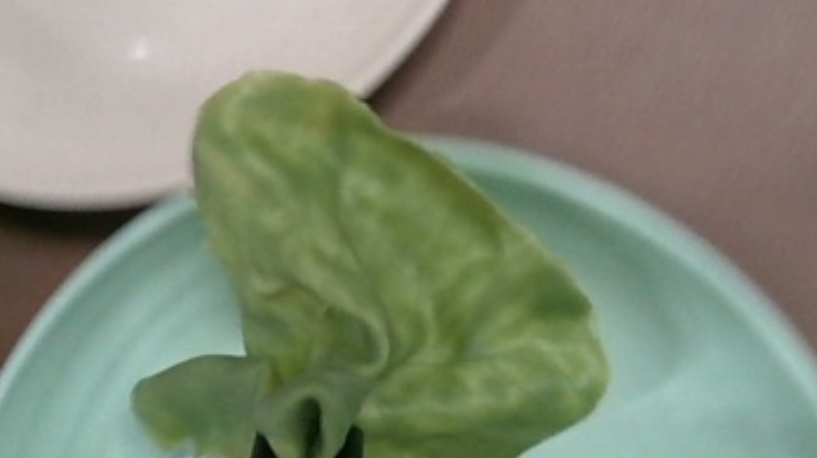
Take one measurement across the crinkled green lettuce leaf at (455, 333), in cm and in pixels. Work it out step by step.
Real span: about 6.9 cm
Edges: (215, 252), (604, 384)
Span in pixels = sqrt((604 - 215)^2 + (384 - 252)^2) = 411 px
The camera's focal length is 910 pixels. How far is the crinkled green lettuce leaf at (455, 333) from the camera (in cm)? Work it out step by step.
Distance from the camera = focal length * real span / span in pixels = 910 * 6.9 / 411 = 15.3 cm
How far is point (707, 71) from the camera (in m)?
0.218
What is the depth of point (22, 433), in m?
0.218
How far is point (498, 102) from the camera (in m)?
0.225
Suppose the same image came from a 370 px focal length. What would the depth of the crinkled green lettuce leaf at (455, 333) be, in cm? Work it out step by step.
Distance from the camera = focal length * real span / span in pixels = 370 * 6.9 / 411 = 6.2 cm
